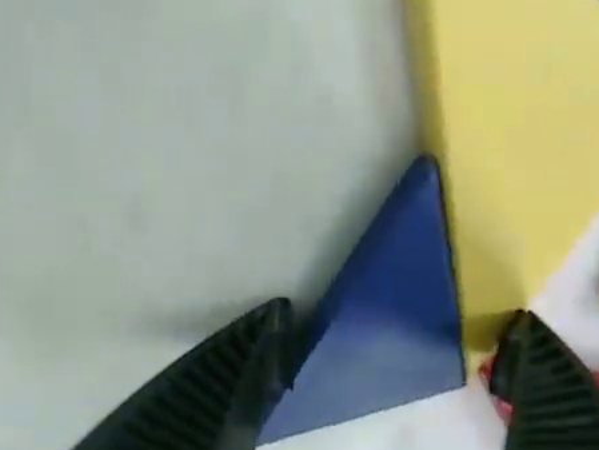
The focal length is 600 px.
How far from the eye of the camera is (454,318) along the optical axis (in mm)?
117

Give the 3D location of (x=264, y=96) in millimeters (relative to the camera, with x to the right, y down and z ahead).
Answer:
(-6, -22, 104)

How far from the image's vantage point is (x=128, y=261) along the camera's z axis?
0.108m

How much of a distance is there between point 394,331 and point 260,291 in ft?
0.089

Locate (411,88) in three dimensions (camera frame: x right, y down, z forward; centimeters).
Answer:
(2.0, -2.4, 10.7)

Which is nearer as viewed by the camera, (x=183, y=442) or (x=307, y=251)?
(x=183, y=442)

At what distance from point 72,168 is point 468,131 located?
0.219ft

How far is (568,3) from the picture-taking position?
9.8cm

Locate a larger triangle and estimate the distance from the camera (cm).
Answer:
(526, 136), 10.4 cm

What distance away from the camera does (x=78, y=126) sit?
101mm

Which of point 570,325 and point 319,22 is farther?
point 570,325

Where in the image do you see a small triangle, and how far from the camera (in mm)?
(384,362), 118 mm

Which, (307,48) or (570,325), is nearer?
(307,48)

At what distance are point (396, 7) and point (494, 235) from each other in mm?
43

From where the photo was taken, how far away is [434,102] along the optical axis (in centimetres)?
10.1

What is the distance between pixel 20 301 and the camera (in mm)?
108

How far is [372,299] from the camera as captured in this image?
0.366 ft

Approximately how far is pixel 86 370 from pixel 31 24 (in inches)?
2.36

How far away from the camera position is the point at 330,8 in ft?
0.333
